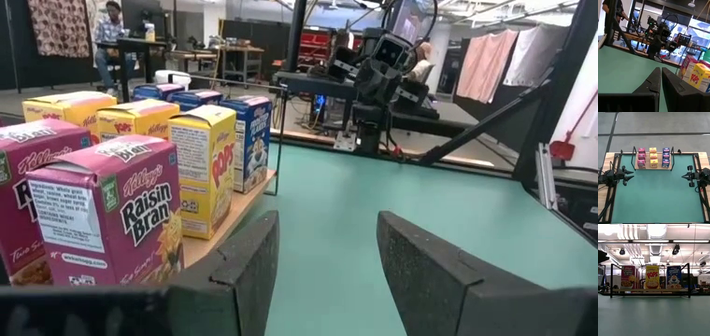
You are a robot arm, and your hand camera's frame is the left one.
(1) What is the lateral distance, with direction, from the gripper tips to the pink boxes @ (x=103, y=219)?
a. left 113 millimeters b. right 113 millimeters
Solution: a.
(2) How far forward, along the gripper's axis, is the pink boxes @ (x=103, y=219) from the tips of the jaws?
a. 64 millimeters b. 41 millimeters
Solution: b.
